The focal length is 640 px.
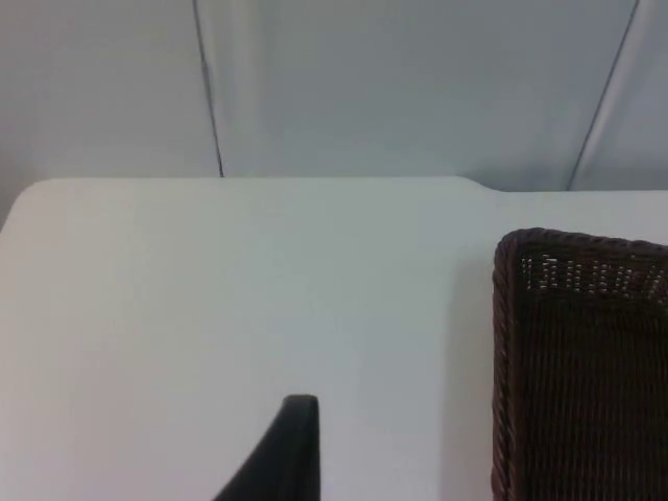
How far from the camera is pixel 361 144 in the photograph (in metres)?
0.683

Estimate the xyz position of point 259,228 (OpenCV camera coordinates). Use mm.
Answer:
(-81, -35, 657)

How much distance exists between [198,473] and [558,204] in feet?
1.512

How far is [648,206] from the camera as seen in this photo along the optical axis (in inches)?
27.47

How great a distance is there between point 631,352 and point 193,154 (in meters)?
0.467

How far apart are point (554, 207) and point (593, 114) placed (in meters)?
0.102

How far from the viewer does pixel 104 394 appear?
52.3 centimetres

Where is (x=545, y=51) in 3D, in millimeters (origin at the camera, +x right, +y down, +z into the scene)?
(196, -199, 611)

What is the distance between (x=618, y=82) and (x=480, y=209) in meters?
0.180

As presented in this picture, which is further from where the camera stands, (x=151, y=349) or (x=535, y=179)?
(x=535, y=179)

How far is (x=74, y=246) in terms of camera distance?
631 mm

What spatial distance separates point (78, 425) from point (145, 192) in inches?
10.75

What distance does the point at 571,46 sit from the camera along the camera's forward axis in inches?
23.94

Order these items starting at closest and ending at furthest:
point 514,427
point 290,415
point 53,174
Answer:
point 290,415 → point 514,427 → point 53,174

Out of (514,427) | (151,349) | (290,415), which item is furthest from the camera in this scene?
(151,349)

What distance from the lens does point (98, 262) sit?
0.618m

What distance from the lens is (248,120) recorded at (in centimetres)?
65.4

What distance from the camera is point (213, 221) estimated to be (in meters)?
0.661

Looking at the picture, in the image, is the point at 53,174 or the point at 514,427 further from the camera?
the point at 53,174

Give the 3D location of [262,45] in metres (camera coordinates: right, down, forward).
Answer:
(-0.070, -0.199, 0.593)

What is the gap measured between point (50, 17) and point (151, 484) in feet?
1.327

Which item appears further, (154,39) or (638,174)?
(638,174)

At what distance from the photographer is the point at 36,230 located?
25.42 inches
